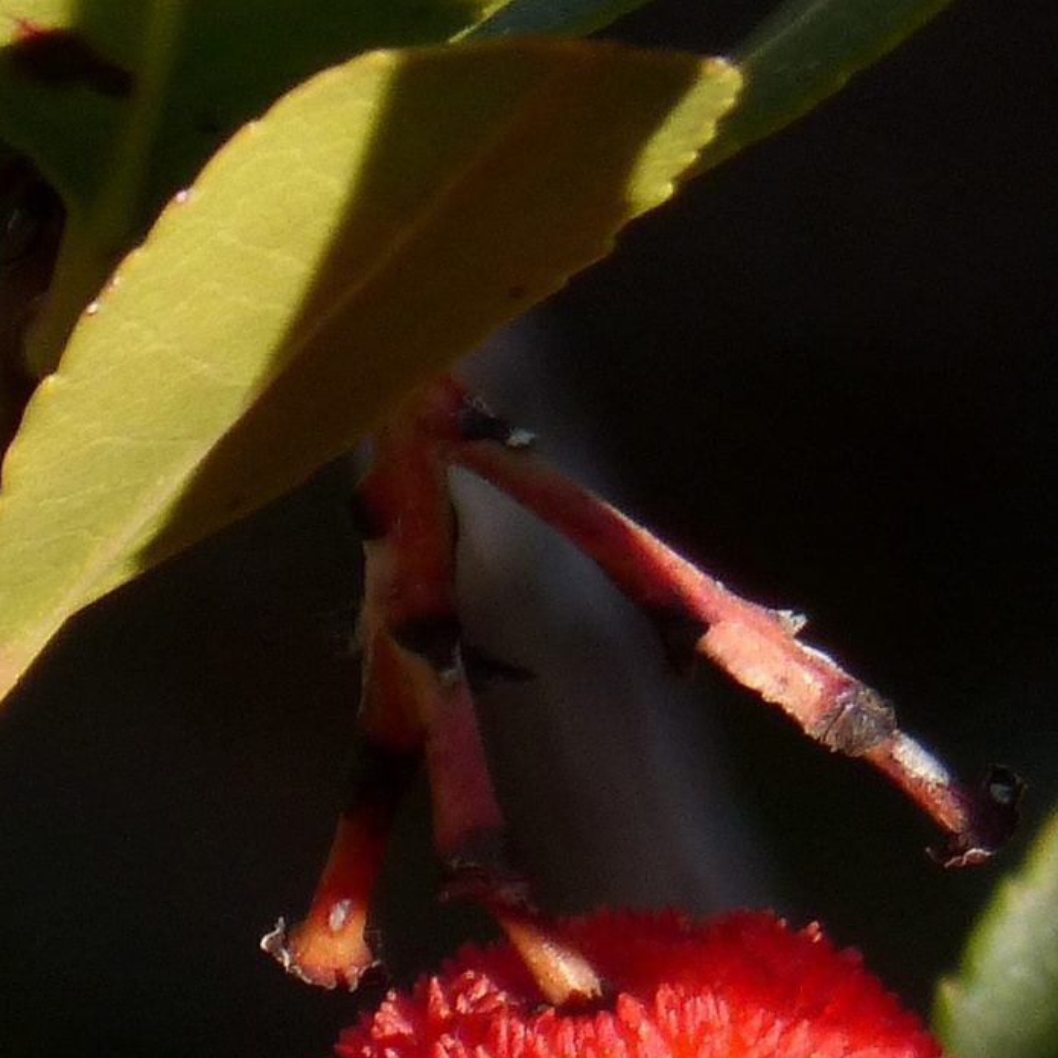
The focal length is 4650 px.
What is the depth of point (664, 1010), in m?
0.14
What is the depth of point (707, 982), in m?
0.14
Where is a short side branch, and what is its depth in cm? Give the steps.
Position in the image: (745, 637)
Endpoints: (448, 411), (1010, 839)
Size in the image = √((1010 - 448)² + (839 - 411)²) = 706 px
True size ≈ 1.8 cm
Distance = focal length · true size / size in the image = 4650 · 1.8 / 706 = 11.9 cm
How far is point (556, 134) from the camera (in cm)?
9.8
